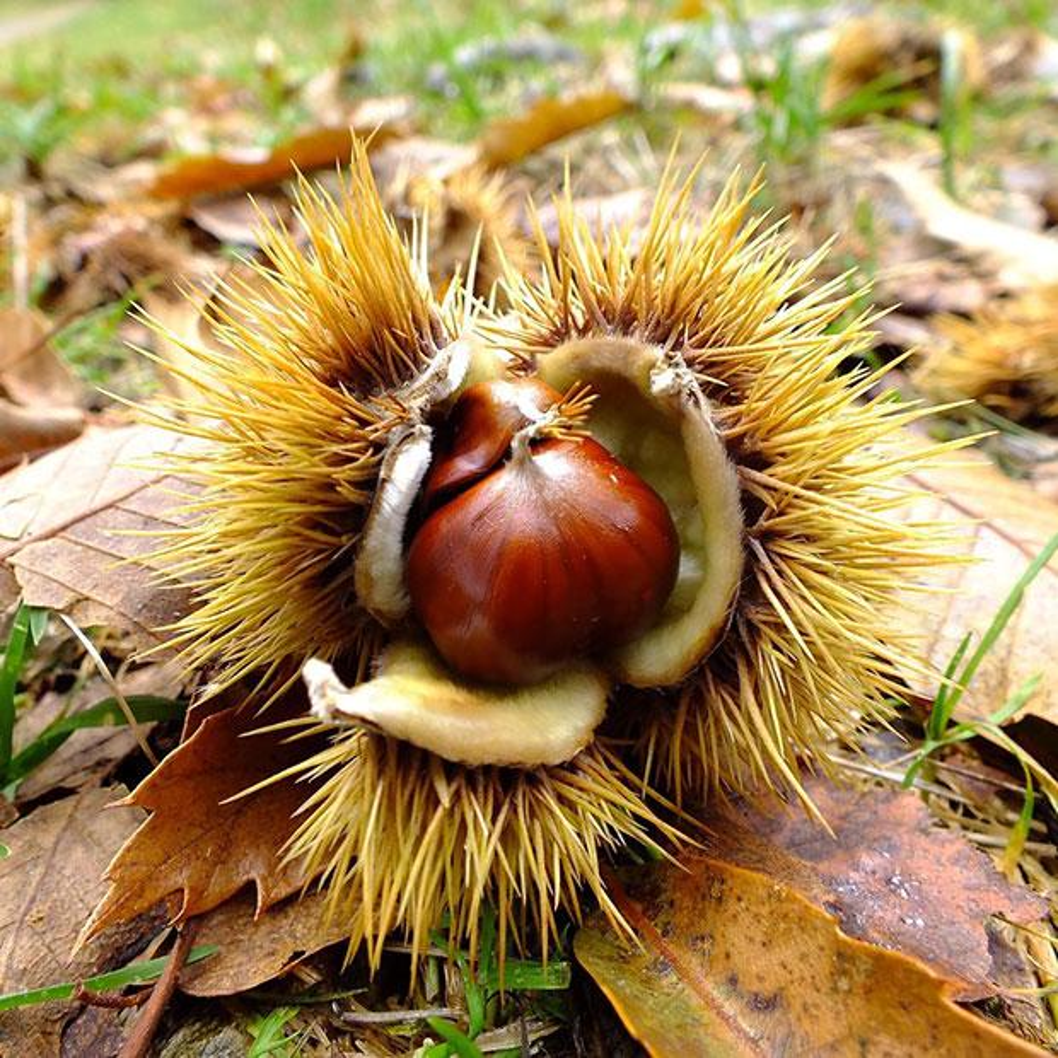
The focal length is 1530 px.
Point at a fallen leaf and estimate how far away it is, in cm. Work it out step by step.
Pixel: (881, 876)
Edge pixels: (720, 811), (1034, 920)
Span in the image = sqrt((1034 - 720)**2 + (920 - 811)**2) = 332 px
True span ~ 3.7 cm
Depth = focal length * true span / span in the image = 1530 * 3.7 / 332 = 17.1 cm
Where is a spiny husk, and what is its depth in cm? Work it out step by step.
Pixel: (780, 466)
Edge pixels: (673, 180), (796, 789)
Span in the image = sqrt((796 - 673)**2 + (789 - 180)**2) = 621 px
True span ~ 6.8 cm
Depth = focal length * true span / span in the image = 1530 * 6.8 / 621 = 16.8 cm
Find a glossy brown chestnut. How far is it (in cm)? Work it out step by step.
Pixel: (541, 562)
Edge pixels: (422, 620), (664, 504)
Span in the image = sqrt((664 - 422)**2 + (620 - 504)**2) = 268 px
True span ~ 2.8 cm
Depth = focal length * true span / span in the image = 1530 * 2.8 / 268 = 16.0 cm
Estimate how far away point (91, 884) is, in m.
0.171
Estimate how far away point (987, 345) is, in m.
0.250
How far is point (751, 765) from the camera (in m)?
0.168
